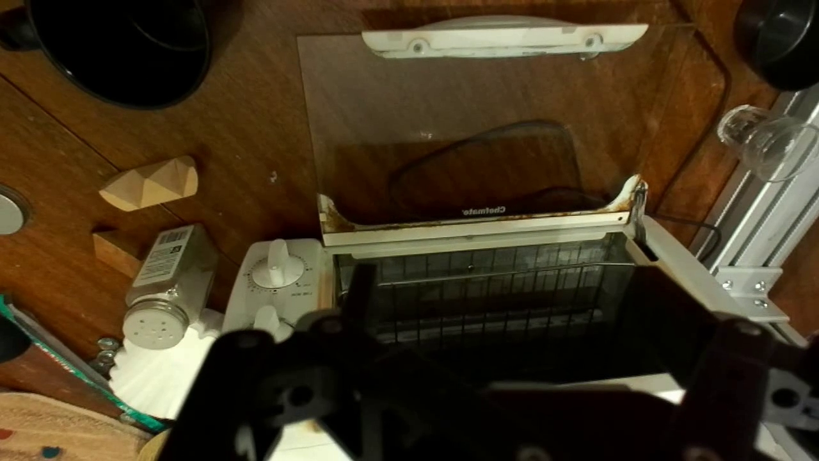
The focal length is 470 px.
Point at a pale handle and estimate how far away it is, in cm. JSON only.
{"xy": [505, 40], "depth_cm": 31.3}
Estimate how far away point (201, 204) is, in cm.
39.9
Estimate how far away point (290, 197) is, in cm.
40.7
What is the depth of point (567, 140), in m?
0.41
